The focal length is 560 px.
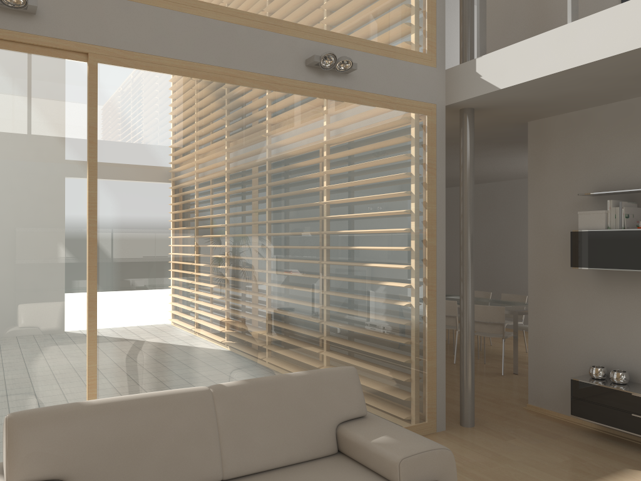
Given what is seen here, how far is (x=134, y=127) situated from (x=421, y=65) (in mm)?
2373

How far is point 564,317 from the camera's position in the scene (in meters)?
4.90

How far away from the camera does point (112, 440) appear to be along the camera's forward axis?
2.42 m

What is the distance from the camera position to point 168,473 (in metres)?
2.49

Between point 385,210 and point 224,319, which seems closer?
point 224,319

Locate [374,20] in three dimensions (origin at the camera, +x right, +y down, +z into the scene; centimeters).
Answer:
(41, -168, 425)

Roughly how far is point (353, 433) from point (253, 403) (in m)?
0.55

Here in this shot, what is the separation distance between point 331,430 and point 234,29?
2.58 meters

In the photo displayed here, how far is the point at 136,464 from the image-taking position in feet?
7.99

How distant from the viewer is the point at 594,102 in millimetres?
4515

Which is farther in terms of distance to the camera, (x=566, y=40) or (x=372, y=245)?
(x=372, y=245)

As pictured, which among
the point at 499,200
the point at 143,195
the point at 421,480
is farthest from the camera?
the point at 499,200

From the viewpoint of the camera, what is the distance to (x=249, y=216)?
3.71 metres

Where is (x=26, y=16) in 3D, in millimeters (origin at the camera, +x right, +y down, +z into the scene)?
(-1605, -1222, 3031)

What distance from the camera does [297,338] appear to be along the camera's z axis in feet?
12.8

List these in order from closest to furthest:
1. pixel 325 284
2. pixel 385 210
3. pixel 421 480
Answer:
pixel 421 480 < pixel 325 284 < pixel 385 210

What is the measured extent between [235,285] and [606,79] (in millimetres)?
2934

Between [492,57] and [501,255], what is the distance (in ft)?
21.8

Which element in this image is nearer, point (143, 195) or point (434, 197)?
point (143, 195)

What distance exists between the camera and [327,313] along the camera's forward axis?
13.2 feet

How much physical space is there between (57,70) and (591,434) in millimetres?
4687

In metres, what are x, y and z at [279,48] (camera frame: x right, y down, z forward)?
(-0.28, -1.32, 3.83)

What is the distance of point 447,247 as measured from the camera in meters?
11.5
